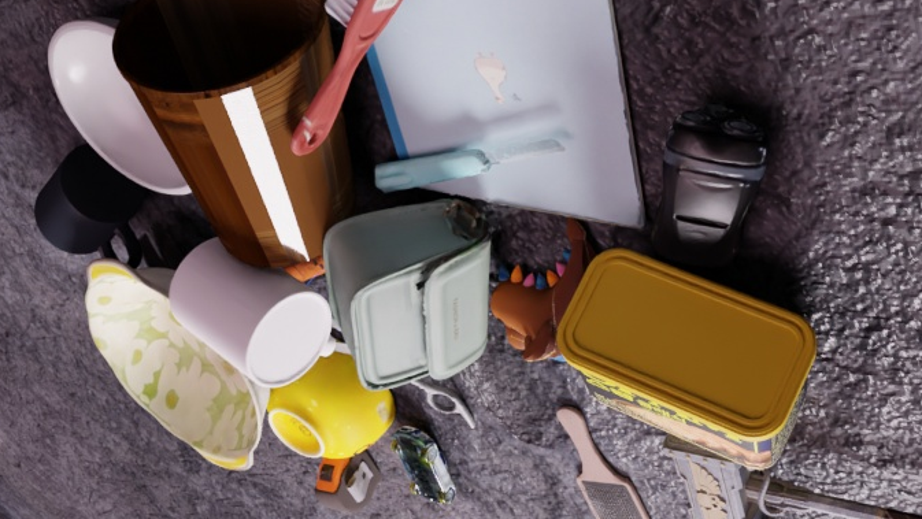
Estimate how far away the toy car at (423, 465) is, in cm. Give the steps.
Edges: (405, 425), (444, 504)
True size ≈ 7.5 cm
Size in pixels = √((444 - 405)² + (504 - 425)²) = 88 px
Focal length ≈ 1260 px
Distance = focal length · true size / size in pixels = 1260 · 7.5 / 88 = 107.4 cm
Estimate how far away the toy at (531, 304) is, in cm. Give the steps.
Edges: (574, 218), (524, 360)
True size ≈ 9.9 cm
Size in pixels = √((574 - 524)² + (360 - 218)²) = 151 px
Distance = focal length · true size / size in pixels = 1260 · 9.9 / 151 = 82.6 cm
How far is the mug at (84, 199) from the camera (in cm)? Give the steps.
Edges: (46, 182), (142, 257)
True size ≈ 10.2 cm
Size in pixels = √((142 - 46)² + (257 - 182)²) = 122 px
Distance = focal length · true size / size in pixels = 1260 · 10.2 / 122 = 105.3 cm
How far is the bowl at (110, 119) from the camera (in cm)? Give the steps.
Edges: (74, 20), (155, 193)
True size ≈ 14.0 cm
Size in pixels = √((155 - 74)² + (193 - 20)²) = 191 px
Distance = focal length · true size / size in pixels = 1260 · 14.0 / 191 = 92.4 cm
